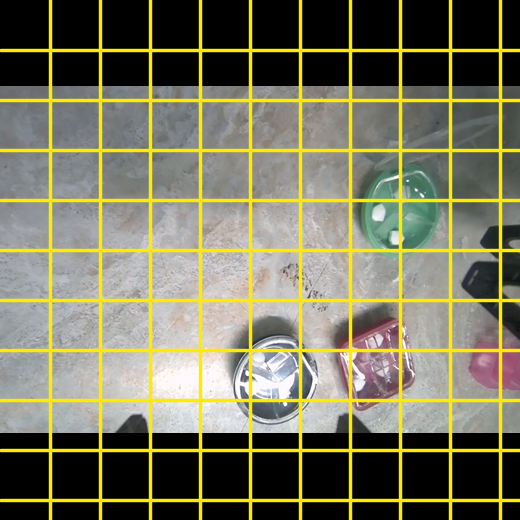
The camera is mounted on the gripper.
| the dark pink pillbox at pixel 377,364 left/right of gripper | Right |
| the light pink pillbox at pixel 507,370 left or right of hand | Right |
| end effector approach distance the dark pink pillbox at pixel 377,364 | 12.0 centimetres |
